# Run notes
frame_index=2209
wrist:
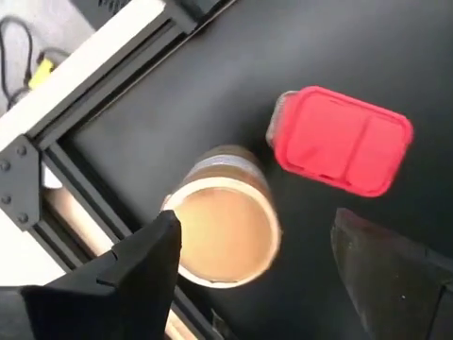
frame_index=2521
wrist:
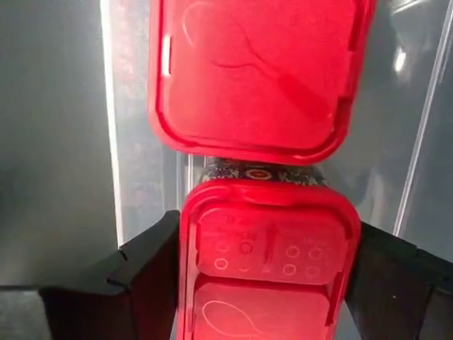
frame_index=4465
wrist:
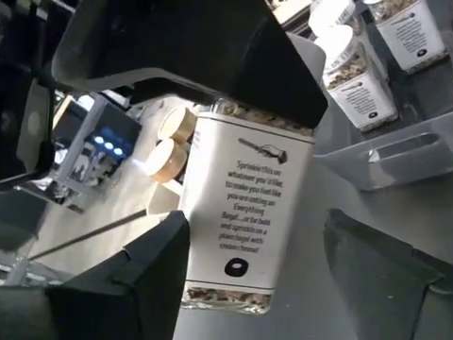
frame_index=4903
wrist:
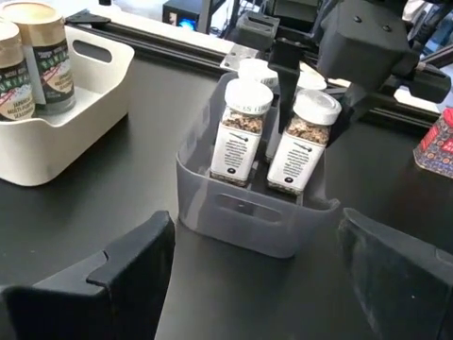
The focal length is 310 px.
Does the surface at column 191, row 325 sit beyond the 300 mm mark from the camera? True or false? false
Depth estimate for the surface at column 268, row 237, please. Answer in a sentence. The surface at column 268, row 237 is at a depth of 268 mm.
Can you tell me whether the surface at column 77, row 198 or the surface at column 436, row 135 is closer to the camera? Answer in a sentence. Of the surface at column 77, row 198 and the surface at column 436, row 135, the shallower in depth is the surface at column 77, row 198.
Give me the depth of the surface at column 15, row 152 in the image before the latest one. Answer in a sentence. The surface at column 15, row 152 in the image before the latest one has a depth from the camera of 109 mm.
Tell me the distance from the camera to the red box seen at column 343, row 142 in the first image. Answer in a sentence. The red box seen at column 343, row 142 in the first image lies at roughly 172 mm from the camera.
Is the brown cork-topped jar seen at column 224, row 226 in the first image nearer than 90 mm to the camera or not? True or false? false
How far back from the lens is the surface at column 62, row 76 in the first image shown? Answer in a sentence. From the lens, the surface at column 62, row 76 in the first image shown is about 273 mm away.
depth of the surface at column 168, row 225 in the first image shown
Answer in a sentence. The camera is separated from the surface at column 168, row 225 in the first image shown by 89 mm.
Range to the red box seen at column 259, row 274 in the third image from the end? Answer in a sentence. The red box seen at column 259, row 274 in the third image from the end sits 79 mm from the camera.
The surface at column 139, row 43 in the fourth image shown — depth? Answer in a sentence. In camera coordinates, the surface at column 139, row 43 in the fourth image shown has a depth of 551 mm.
